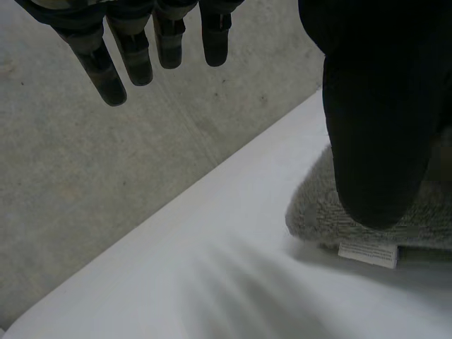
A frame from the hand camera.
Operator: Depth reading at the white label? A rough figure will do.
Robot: 22 cm
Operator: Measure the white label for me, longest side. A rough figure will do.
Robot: 4 cm
